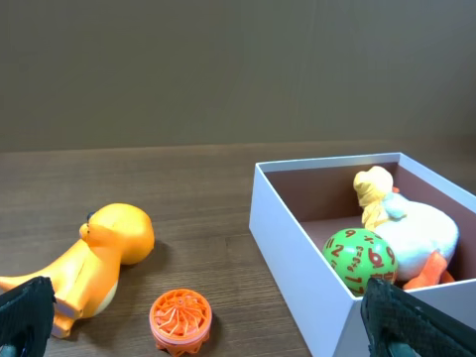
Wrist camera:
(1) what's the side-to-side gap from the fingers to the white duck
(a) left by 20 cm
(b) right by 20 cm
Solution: b
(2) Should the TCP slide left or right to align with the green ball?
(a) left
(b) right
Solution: b
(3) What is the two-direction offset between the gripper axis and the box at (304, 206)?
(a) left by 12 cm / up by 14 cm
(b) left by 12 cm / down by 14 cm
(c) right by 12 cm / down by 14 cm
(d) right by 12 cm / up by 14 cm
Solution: c
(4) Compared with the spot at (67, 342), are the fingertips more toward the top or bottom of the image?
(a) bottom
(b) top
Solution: b
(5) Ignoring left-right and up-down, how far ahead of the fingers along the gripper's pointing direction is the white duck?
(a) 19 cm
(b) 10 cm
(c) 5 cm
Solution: a
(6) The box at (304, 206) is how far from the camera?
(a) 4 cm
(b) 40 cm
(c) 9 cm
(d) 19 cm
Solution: b
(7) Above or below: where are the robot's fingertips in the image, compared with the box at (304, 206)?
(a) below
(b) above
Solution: a
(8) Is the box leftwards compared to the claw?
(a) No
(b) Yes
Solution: a
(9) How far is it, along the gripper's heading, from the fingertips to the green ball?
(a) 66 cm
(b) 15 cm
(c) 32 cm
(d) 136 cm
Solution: b
